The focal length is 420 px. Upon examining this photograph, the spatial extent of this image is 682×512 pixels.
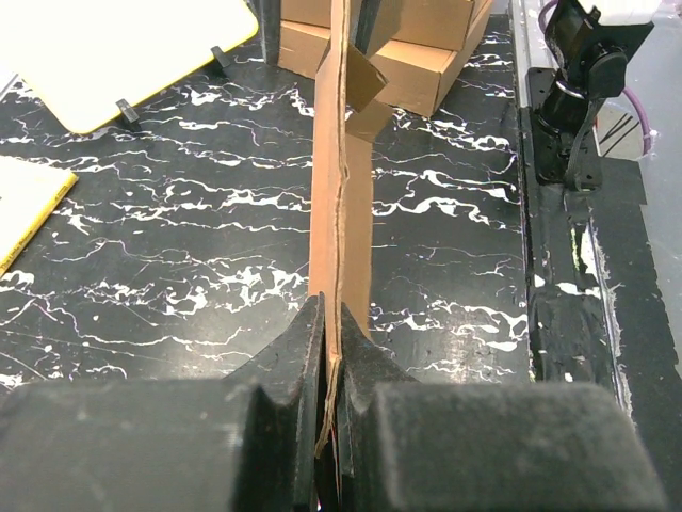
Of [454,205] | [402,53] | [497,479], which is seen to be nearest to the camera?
[497,479]

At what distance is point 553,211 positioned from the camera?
0.45m

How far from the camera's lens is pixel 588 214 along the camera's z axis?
0.45 metres

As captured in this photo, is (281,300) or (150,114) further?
(150,114)

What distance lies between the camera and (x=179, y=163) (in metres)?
0.51

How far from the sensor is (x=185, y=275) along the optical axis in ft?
1.40

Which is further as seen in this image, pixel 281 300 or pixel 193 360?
pixel 281 300

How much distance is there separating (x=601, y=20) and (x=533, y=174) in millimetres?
160

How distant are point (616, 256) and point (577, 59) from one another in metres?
0.20

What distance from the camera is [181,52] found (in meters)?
0.55

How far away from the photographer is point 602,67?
15.33 inches

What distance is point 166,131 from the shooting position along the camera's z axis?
536 mm

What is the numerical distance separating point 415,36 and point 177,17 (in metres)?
0.32

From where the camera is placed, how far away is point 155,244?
1.472 ft

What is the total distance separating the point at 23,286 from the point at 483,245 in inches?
18.84

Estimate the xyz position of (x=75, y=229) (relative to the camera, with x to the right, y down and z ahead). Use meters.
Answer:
(-0.289, -0.032, 0.463)

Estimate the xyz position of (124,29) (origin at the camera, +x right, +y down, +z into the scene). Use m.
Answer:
(-0.267, -0.293, 0.528)

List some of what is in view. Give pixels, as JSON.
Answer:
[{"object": "paper box", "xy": [341, 192]}]
